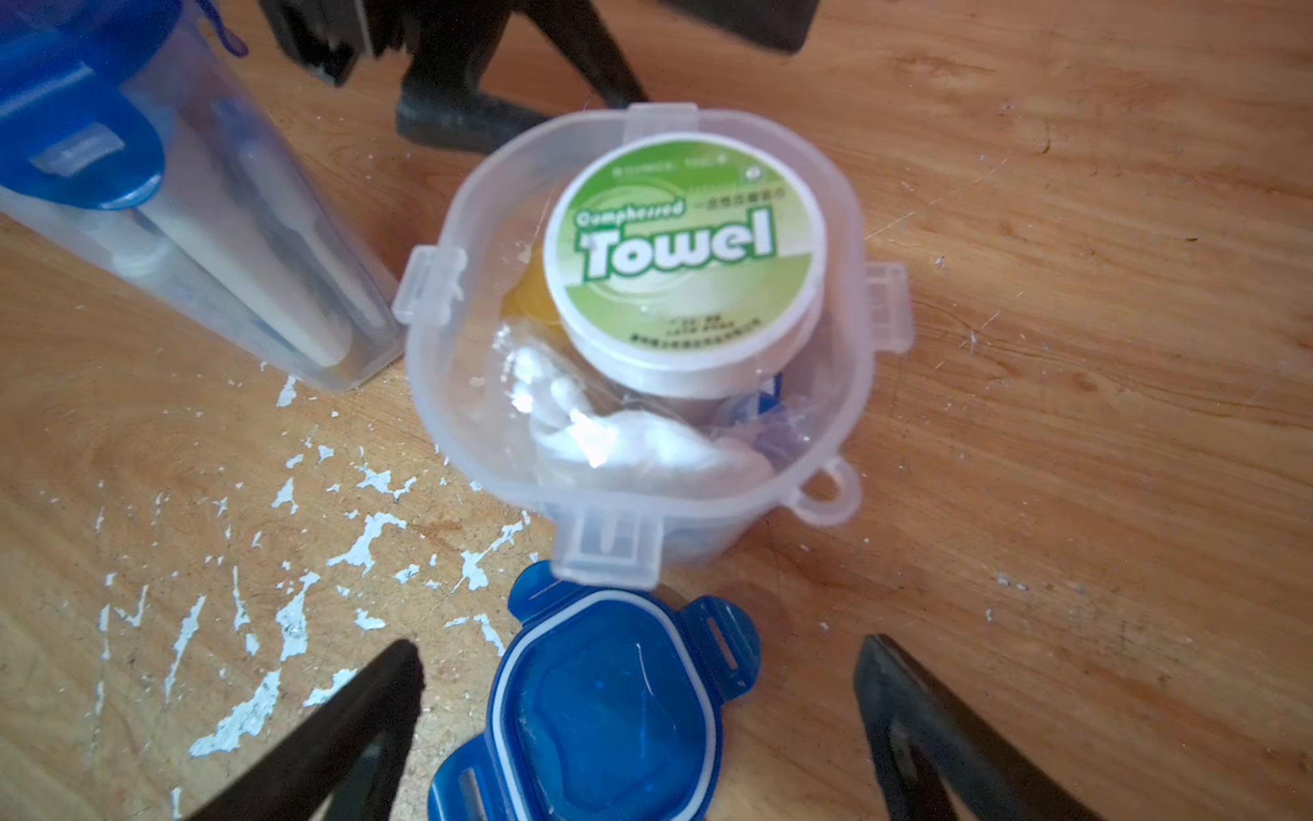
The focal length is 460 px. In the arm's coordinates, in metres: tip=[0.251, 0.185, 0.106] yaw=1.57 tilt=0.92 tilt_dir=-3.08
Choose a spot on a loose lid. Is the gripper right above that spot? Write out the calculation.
Loose lid: at (604, 717)
Going straight down, the gripper lands at: (663, 653)
Error right in the image ≈ -0.022 m
Error up in the image ≈ -0.019 m
Image right, in the arm's axes = (cos(yaw), sin(yaw)) = (cos(1.57), sin(1.57)) = (0.001, 1.000)
Image up, in the arm's axes = (-sin(yaw), cos(yaw)) = (-1.000, 0.001)
Move = error right × image right + error up × image up = -0.022 × (0.001, 1.000) + (-0.019) × (-1.000, 0.001) = (0.019, -0.022) m
New position = tip + move = (0.251, 0.185) + (0.019, -0.022) = (0.270, 0.163) m
Distance to move = √(0.019² + (-0.022)²) = 0.029 m
Lined up (within 0.02 m)? 0.029 ≥ 0.02, so no
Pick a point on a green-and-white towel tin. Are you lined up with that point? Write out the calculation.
Green-and-white towel tin: at (686, 262)
Going straight down, the gripper lands at: (663, 653)
Error right in the image ≈ 0.011 m
Error up in the image ≈ 0.067 m
Image right, in the arm's axes = (cos(yaw), sin(yaw)) = (cos(1.57), sin(1.57)) = (0.001, 1.000)
Image up, in the arm's axes = (-sin(yaw), cos(yaw)) = (-1.000, 0.001)
Move = error right × image right + error up × image up = 0.011 × (0.001, 1.000) + 0.067 × (-1.000, 0.001) = (-0.067, 0.011) m
New position = tip + move = (0.251, 0.185) + (-0.067, 0.011) = (0.184, 0.196) m
Distance to move = √((-0.067)² + 0.011²) = 0.068 m
Lined up (within 0.02 m)? 0.068 ≥ 0.02, so no
